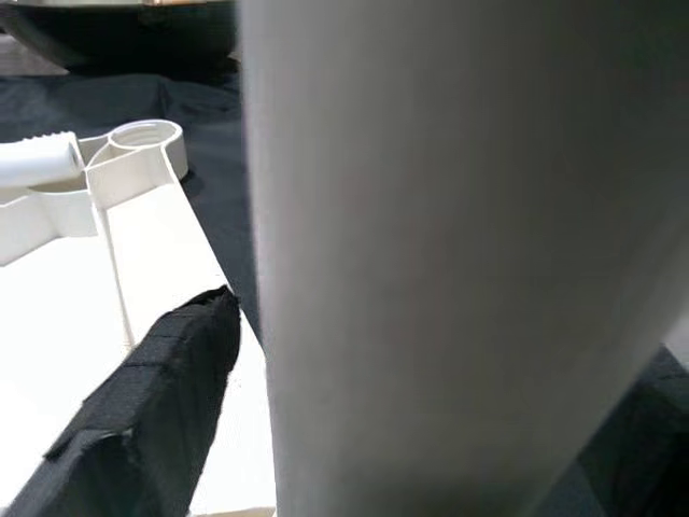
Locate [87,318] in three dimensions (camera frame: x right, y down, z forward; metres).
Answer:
(-0.121, 0.029, 0.206)

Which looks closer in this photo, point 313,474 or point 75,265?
point 313,474

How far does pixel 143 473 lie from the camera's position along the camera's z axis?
6.0cm

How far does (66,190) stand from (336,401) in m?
0.260

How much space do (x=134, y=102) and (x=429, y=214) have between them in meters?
0.468

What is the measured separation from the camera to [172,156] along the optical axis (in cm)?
29.8

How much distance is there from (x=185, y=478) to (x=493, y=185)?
6.3cm

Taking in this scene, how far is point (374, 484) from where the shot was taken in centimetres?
6.6

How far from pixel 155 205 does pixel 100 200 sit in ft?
0.107

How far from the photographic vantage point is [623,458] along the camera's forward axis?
0.227ft

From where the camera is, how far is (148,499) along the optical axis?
0.061 m

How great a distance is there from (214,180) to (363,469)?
28.4 centimetres

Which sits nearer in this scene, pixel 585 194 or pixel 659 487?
pixel 585 194

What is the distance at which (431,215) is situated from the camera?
0.151 feet

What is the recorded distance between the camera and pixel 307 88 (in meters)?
0.046

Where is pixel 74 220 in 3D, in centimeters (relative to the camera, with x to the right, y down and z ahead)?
(-15.9, -2.1, 25.7)

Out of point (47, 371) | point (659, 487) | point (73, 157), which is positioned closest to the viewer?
point (659, 487)

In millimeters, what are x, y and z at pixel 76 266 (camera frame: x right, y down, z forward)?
(-147, 6, 239)

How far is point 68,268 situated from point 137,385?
0.213 meters

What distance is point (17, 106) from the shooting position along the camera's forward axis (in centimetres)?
41.6

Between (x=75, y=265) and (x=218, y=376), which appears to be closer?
(x=218, y=376)

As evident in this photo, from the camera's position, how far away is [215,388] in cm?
8.1

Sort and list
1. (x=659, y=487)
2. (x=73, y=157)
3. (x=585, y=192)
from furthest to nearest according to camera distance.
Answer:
(x=73, y=157)
(x=659, y=487)
(x=585, y=192)
